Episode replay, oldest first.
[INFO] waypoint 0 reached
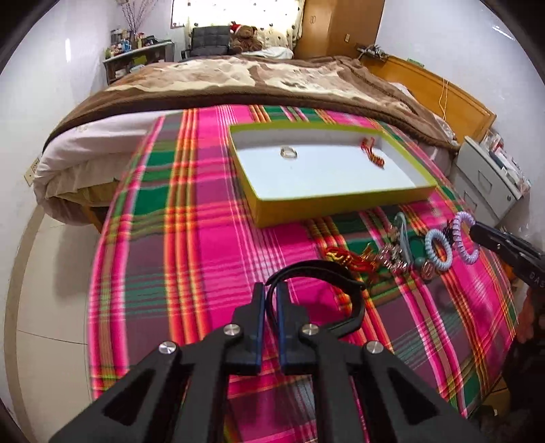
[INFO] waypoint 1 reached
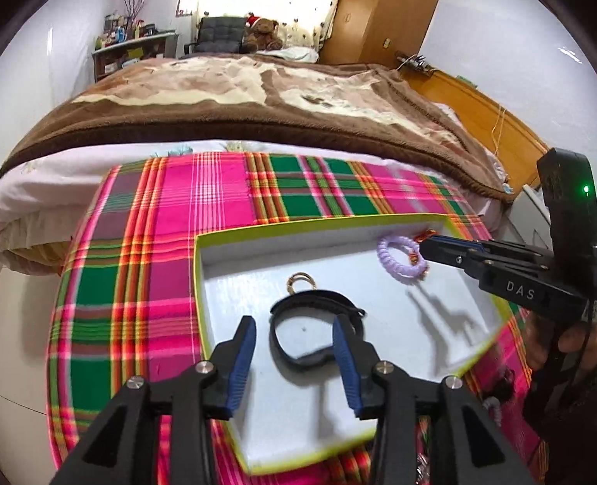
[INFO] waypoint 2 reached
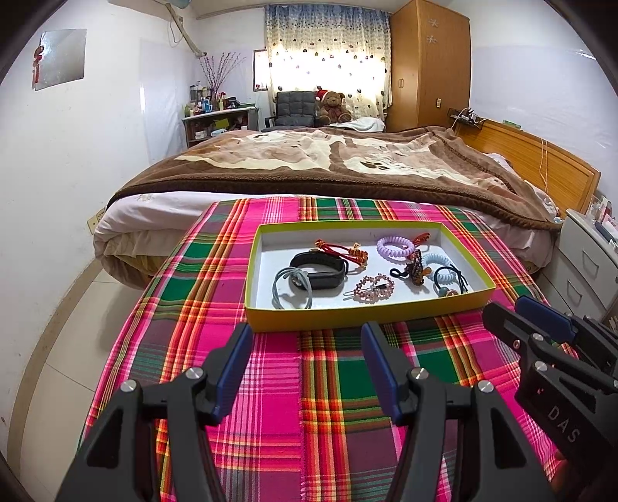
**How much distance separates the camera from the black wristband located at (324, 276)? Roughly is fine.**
248 millimetres

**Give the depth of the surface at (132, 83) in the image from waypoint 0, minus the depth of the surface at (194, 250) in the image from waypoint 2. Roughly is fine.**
226 millimetres

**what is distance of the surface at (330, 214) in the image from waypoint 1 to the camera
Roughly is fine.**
248 millimetres

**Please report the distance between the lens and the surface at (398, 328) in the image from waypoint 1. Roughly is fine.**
176 millimetres

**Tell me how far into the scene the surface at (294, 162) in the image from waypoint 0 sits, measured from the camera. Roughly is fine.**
253 millimetres

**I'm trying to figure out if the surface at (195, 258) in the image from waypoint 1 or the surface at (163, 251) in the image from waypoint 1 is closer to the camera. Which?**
The surface at (195, 258) in the image from waypoint 1

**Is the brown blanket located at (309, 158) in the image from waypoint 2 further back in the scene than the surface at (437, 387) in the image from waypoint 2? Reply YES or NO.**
YES

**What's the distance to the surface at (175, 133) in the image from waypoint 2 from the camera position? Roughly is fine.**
1791 millimetres

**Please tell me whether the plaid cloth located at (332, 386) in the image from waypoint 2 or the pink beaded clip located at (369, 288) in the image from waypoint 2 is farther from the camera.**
The pink beaded clip

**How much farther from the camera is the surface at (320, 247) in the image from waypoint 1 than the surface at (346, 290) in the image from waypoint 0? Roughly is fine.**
75 millimetres

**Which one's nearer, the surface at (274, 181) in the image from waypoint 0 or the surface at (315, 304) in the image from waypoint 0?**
The surface at (315, 304) in the image from waypoint 0

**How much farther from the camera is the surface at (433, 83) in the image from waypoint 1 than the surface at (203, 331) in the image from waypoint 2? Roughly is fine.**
1056 millimetres

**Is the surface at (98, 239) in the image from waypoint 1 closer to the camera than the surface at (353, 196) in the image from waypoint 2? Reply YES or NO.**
YES

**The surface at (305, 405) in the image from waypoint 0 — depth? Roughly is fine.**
103 millimetres

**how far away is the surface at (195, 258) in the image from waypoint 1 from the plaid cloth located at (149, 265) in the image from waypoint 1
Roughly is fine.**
57 millimetres

